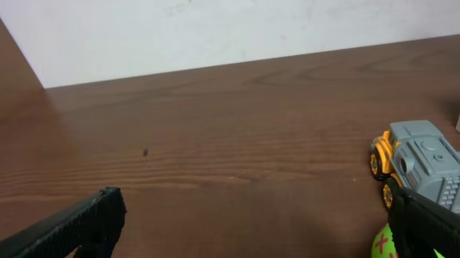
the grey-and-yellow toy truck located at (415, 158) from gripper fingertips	19 cm
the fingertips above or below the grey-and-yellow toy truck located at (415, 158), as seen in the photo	below
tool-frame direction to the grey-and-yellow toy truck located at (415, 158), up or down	down
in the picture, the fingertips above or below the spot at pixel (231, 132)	below
